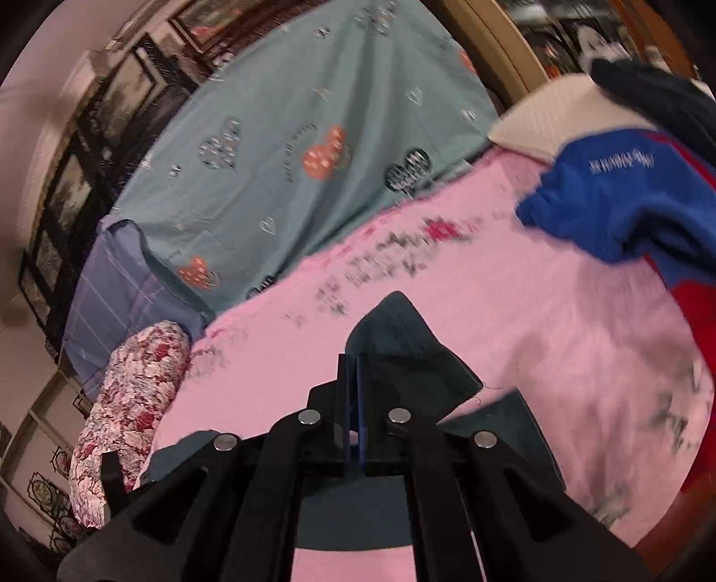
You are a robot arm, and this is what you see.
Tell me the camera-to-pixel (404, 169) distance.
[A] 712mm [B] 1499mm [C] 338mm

[A] 712mm

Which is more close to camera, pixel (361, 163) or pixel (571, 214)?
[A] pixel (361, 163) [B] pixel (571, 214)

[B] pixel (571, 214)

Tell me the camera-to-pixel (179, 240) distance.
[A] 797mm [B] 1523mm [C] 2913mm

[A] 797mm

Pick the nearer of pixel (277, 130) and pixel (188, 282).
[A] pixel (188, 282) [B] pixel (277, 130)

[B] pixel (277, 130)

